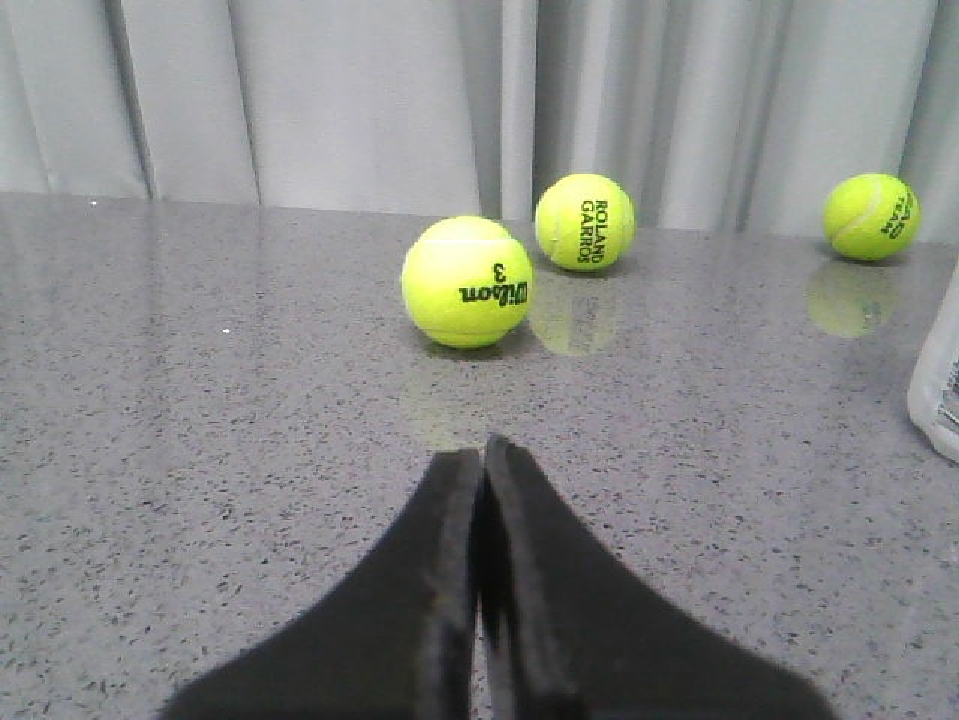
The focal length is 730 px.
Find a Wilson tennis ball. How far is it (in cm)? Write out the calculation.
Pixel: (468, 270)
Endpoints: (400, 282), (532, 282)
Apparent size = 532 − 400 = 132 px
True size ≈ 6.6 cm
Distance from the camera = focal length × true size ÷ apparent size = 730 × 6.6 ÷ 132 = 36.5 cm
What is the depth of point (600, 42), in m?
0.585
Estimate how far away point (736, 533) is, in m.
0.256
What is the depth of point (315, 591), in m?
0.222
